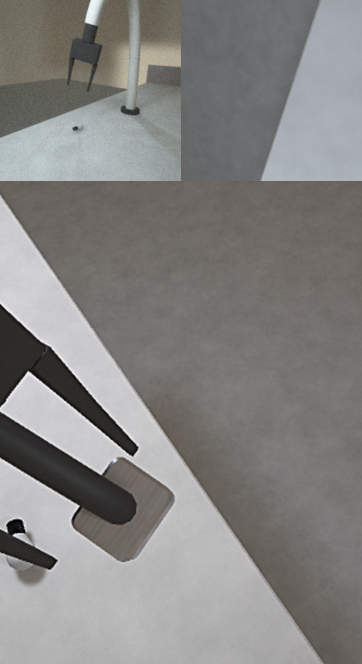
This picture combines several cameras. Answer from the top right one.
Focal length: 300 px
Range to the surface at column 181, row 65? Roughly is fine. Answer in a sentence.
The photo places the surface at column 181, row 65 at a depth of 1.3 meters.

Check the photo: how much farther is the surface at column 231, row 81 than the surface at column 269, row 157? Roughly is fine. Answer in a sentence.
Subtracting the depth of the surface at column 269, row 157 from that of the surface at column 231, row 81 gives 0.9 meters.

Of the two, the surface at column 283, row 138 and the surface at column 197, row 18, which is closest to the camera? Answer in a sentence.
Comparing the surface at column 283, row 138 and the surface at column 197, row 18, the smaller distance from the camera belongs to the surface at column 283, row 138.

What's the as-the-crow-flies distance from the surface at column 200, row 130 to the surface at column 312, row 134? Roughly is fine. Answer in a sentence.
From the surface at column 200, row 130 to the surface at column 312, row 134 it is 1.2 meters.

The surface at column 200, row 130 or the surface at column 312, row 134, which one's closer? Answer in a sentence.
From the camera's viewpoint, the closer of the surface at column 312, row 134 and the surface at column 200, row 130 is the surface at column 312, row 134.

